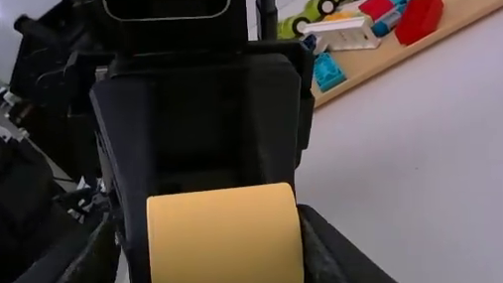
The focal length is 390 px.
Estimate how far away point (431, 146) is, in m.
0.319
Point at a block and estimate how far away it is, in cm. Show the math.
Location: (422, 15)
Opposite edges: (404, 11), (437, 27)
Size in the image = √((437 - 404)² + (27 - 11)²) = 37 px
Actual size ≈ 3.9 cm
Distance = focal length · actual size / size in the image = 390 · 3.9 / 37 = 41.1 cm
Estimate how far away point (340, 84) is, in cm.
43.3
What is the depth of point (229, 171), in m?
0.151
